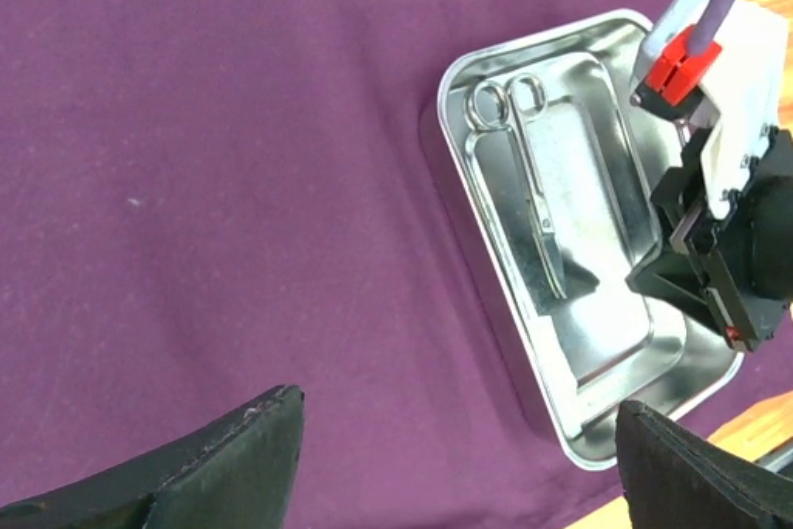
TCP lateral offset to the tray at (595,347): 8.7 centimeters right
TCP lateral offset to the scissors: 2.5 centimeters right
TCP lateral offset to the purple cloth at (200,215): 12.7 centimeters left
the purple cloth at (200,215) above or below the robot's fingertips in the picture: above
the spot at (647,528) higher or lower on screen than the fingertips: lower
